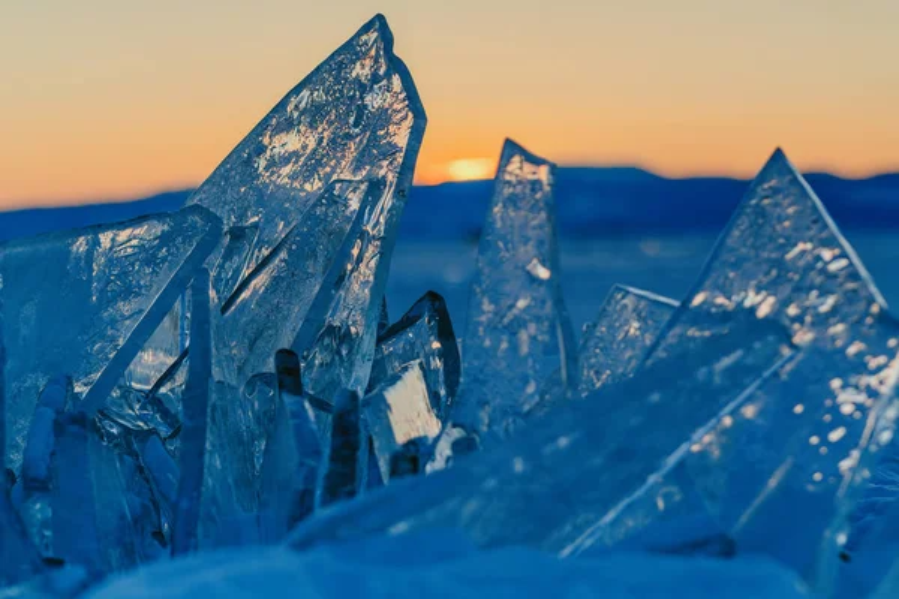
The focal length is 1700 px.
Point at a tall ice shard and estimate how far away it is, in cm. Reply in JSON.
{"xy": [318, 216], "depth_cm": 184.8}
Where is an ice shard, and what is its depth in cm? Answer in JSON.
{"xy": [570, 457], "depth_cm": 141.5}
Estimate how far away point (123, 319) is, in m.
1.82
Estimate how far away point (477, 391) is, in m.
1.67
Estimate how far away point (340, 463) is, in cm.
151.9
